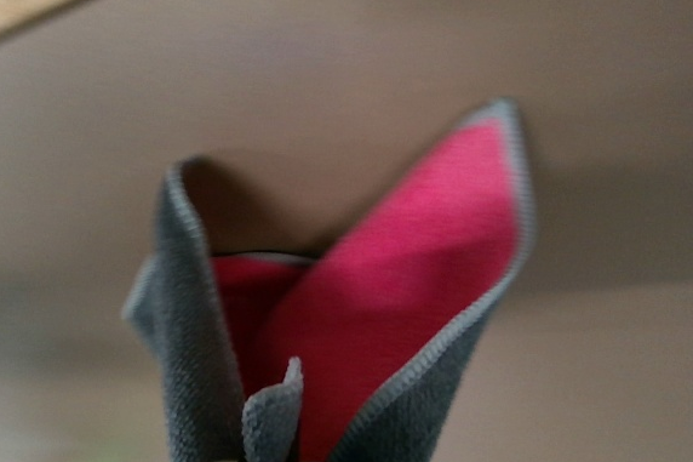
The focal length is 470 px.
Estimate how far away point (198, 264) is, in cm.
16.8
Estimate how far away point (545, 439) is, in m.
0.275
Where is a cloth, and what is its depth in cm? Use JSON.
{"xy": [382, 319], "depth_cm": 19.0}
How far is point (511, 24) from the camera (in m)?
0.153
